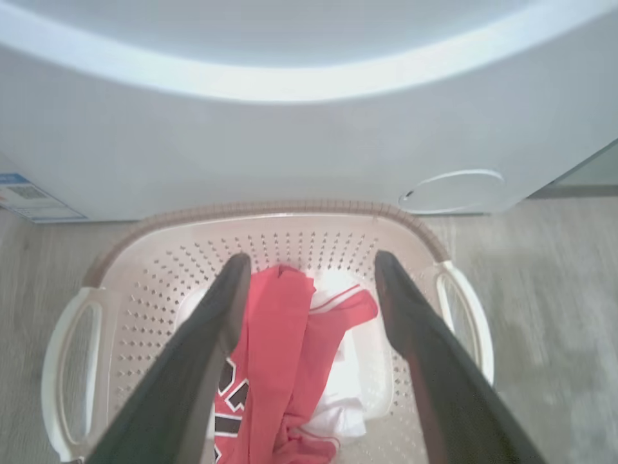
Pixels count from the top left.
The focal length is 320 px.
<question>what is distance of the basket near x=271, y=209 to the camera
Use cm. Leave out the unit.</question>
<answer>29.6</answer>
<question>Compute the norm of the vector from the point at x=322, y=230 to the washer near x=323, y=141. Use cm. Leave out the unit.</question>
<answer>9.3</answer>
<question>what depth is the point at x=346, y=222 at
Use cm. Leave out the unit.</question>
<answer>30.9</answer>
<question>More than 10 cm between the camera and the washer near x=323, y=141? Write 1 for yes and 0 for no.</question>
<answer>1</answer>
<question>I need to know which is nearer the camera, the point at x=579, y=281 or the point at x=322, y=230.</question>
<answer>point at x=322, y=230</answer>
